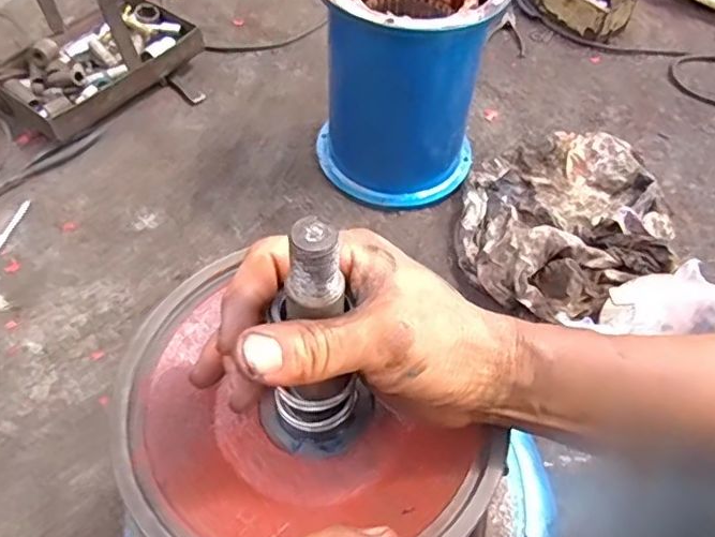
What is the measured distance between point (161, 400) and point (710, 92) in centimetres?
117.6

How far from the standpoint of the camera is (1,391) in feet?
2.46

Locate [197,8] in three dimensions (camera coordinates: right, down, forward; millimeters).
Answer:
(-323, -530, 1249)

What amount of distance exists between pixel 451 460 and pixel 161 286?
24.46 inches

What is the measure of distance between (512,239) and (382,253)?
1.852 feet

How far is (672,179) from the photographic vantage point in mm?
980

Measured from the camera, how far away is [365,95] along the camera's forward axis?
883mm

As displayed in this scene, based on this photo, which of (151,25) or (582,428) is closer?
(582,428)

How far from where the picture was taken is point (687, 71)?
1.16 metres

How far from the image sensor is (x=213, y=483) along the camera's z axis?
316 mm

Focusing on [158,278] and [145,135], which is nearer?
[158,278]

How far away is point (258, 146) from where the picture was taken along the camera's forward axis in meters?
1.02

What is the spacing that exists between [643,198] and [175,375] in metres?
0.79

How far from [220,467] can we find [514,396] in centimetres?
15.6

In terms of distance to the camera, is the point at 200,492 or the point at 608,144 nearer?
the point at 200,492

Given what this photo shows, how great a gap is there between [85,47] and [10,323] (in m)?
0.53

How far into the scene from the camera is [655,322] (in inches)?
29.97

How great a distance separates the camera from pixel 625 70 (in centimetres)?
115.2

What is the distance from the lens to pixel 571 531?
0.66 m

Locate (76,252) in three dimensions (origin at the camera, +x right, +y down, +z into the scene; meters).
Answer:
(-0.395, -0.023, 0.883)

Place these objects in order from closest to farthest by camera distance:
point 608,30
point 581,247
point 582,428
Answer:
point 582,428 → point 581,247 → point 608,30

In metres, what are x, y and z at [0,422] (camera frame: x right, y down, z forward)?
(-0.408, 0.176, 0.727)

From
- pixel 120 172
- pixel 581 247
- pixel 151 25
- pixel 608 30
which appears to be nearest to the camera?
pixel 581 247
